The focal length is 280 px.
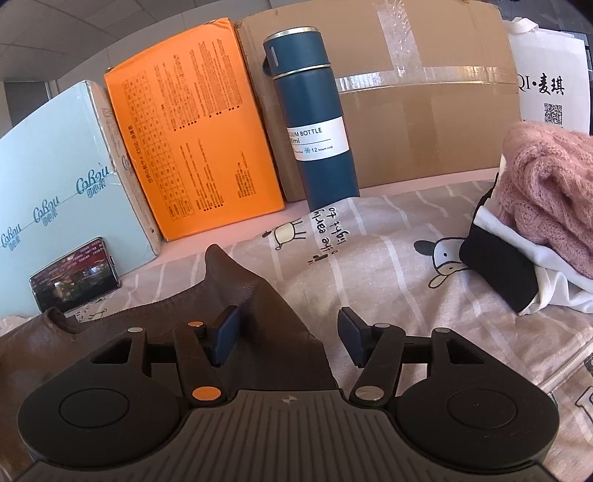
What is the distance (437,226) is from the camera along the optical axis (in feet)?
0.704

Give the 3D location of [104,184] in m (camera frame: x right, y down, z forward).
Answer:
(-0.236, -0.080, 0.293)

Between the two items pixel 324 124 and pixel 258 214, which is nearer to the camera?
pixel 324 124

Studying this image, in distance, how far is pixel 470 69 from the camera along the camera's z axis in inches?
10.48

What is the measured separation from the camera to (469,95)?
0.287m

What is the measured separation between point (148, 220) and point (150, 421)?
0.372 meters

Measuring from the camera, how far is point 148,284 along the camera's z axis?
29.5 centimetres

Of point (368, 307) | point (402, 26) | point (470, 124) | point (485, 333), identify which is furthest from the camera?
point (470, 124)

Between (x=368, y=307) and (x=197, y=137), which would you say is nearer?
(x=368, y=307)

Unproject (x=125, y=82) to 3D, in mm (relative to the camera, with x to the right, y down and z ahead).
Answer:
(-224, -227, 282)

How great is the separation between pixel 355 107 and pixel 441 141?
0.452 feet

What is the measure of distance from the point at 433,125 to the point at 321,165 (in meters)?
0.189

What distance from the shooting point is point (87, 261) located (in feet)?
0.994

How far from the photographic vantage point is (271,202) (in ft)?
1.234

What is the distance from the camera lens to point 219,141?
0.336 m

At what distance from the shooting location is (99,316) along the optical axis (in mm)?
263

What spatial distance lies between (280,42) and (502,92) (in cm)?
33.6

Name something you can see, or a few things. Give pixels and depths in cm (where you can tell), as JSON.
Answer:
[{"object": "brown carton", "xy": [426, 104], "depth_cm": 30.6}, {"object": "black-and-white garment", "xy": [511, 274], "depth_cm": 14.0}, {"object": "pink knit", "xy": [549, 192]}, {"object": "orange box", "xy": [193, 148], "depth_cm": 33.8}, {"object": "navy vacuum bottle", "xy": [315, 118], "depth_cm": 25.9}]
